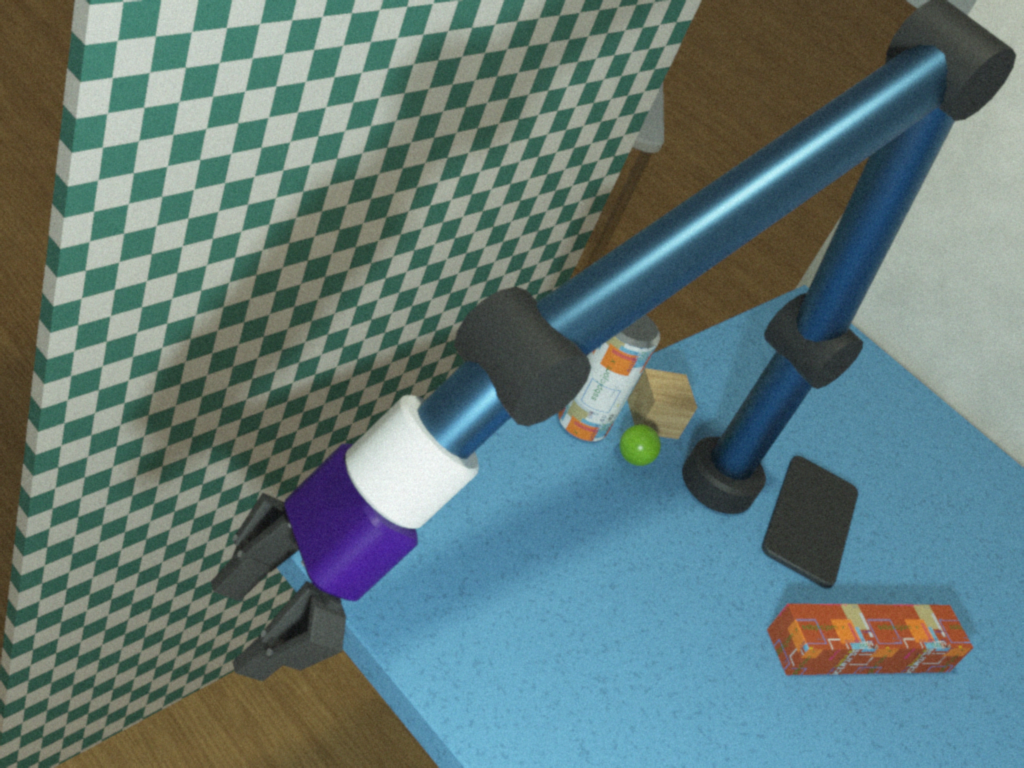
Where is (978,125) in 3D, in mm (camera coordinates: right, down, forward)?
(507, -281, 1345)

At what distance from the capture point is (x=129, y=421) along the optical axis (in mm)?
1325

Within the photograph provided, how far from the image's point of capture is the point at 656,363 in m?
1.323

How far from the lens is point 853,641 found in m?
1.063

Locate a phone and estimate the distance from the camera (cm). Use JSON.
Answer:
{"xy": [811, 521], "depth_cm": 121.0}

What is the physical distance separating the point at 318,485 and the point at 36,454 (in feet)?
1.928

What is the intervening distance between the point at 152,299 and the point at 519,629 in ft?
1.644

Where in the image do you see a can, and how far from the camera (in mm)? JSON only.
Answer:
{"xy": [610, 381], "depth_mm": 1139}

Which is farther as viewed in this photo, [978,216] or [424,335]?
[424,335]

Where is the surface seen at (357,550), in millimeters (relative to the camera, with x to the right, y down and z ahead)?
(-94, 101, 752)

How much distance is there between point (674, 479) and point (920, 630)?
0.857ft

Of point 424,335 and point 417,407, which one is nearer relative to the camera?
point 417,407

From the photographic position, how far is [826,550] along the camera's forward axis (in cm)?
118.6

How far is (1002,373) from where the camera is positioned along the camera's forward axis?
1.409 metres

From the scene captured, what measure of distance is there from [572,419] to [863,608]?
1.031 feet

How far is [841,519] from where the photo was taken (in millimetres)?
1227

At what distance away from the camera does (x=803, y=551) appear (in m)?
1.174

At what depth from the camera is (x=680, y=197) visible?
354.1 centimetres

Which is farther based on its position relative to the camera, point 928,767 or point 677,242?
point 928,767
